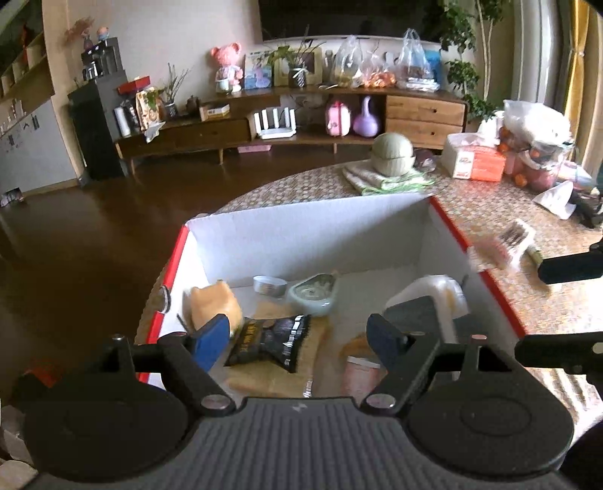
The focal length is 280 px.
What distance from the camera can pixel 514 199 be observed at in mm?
466

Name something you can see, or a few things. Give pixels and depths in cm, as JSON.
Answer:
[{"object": "toy packet", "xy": [433, 298], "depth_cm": 21.1}]

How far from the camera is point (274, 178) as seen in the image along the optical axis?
165.2cm

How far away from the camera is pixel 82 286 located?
1.142 meters

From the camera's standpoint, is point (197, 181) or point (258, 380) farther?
point (197, 181)

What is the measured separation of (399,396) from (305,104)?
2.006 metres

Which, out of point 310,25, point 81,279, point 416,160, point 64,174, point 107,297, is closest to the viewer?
point 416,160

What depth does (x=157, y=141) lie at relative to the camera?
69.65 inches

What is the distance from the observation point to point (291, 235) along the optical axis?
30.9 centimetres

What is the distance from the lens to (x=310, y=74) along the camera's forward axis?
5.184ft

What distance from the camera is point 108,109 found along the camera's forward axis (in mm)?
1627

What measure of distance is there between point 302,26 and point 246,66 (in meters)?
0.487

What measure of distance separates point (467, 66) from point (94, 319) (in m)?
2.458

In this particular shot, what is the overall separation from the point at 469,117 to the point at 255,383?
1796 millimetres

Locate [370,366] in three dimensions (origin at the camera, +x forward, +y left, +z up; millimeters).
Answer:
(232, -63, -102)

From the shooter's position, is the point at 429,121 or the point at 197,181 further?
the point at 197,181

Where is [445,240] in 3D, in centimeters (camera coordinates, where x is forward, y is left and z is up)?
(26.4, -15.0, 1.1)

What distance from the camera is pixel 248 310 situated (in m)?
0.322
